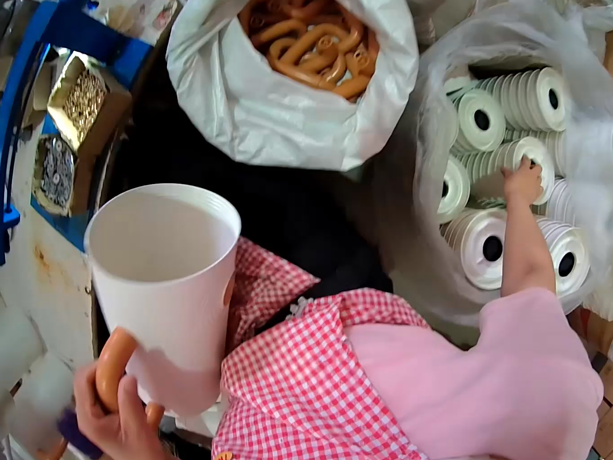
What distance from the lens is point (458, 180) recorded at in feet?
1.979

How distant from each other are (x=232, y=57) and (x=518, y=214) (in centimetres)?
55.3

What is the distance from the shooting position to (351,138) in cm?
41.4

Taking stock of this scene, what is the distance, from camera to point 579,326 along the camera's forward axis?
3.127 feet

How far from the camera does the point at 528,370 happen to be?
0.442ft

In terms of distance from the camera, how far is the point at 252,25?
1.260ft

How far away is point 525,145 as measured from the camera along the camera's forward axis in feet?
1.627

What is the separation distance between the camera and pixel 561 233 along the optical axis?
39.1 centimetres

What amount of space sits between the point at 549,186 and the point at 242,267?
0.765m

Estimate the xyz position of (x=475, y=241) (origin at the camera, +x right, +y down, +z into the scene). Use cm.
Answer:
(34.7, 2.4, 49.9)

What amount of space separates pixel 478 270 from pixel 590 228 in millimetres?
301

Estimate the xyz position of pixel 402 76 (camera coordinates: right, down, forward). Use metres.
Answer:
(0.124, -0.211, 0.320)

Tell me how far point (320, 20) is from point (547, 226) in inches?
25.17

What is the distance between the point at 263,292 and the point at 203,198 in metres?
0.150

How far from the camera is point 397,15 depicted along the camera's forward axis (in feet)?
0.848

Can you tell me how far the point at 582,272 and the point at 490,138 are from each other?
1.432 feet

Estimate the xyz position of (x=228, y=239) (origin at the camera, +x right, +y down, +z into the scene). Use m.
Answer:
(-0.081, 0.009, 0.279)

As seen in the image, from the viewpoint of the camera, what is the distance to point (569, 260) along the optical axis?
400 millimetres
